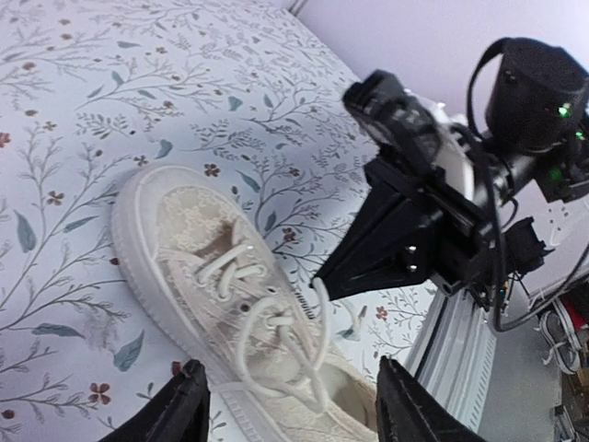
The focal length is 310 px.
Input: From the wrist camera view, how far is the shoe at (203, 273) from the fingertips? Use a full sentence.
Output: The shoe at (203, 273) sits 3.8 inches from the gripper's fingertips.
